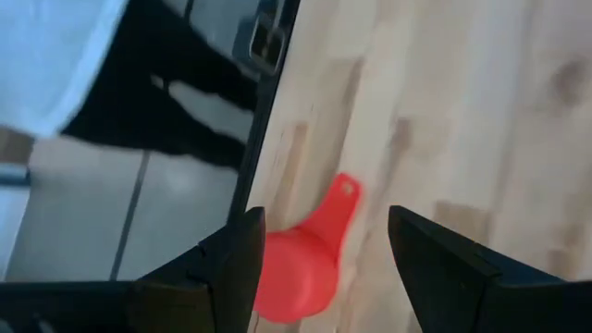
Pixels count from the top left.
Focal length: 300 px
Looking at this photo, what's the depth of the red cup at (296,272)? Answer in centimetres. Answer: 23 cm.
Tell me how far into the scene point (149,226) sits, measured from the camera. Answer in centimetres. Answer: 155 cm.
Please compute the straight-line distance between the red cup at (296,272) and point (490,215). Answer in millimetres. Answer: 148 mm.
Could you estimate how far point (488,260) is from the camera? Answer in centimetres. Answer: 7 cm.
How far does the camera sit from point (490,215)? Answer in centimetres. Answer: 21 cm.
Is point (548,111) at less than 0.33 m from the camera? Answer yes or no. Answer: Yes.
